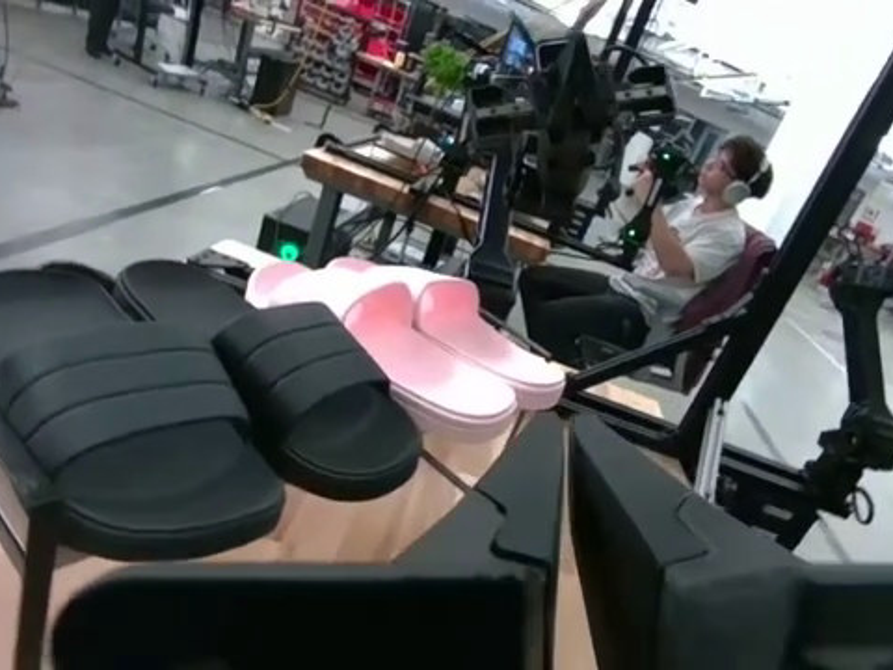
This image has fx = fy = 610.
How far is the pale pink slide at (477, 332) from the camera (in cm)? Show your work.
Real size ≈ 18.7 cm
Opposite edges: (389, 267), (560, 393)
Size in the image = √((560 − 389)² + (393 − 267)²) = 212 px
Distance from the camera = focal length × real size ÷ size in the image = 610 × 18.7 ÷ 212 = 53.8 cm
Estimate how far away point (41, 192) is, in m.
2.84
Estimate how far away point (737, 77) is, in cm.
375.8
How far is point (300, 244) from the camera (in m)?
2.31
